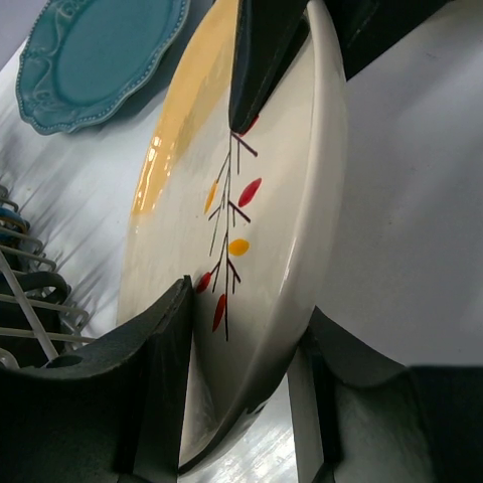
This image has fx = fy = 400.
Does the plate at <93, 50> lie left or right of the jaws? Left
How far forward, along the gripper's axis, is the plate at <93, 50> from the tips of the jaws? 10.8 in
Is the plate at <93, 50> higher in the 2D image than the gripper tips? Yes
